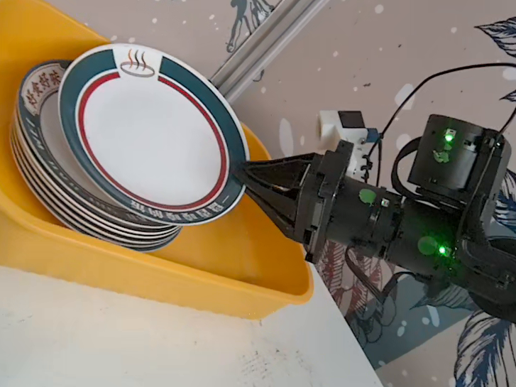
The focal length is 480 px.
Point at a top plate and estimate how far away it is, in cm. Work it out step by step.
Position in the image: (151, 127)
Opposite edges: (78, 58), (229, 209)
Span in pixels = sqrt((229 - 78)^2 + (209 - 58)^2) = 214 px
Real span: about 17.5 cm
Depth = focal length * real span / span in pixels = 480 * 17.5 / 214 = 39.3 cm
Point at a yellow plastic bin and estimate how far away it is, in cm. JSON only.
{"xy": [255, 254], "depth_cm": 57.0}
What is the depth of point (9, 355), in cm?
31.3
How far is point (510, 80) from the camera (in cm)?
61.6
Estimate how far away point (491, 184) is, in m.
0.37
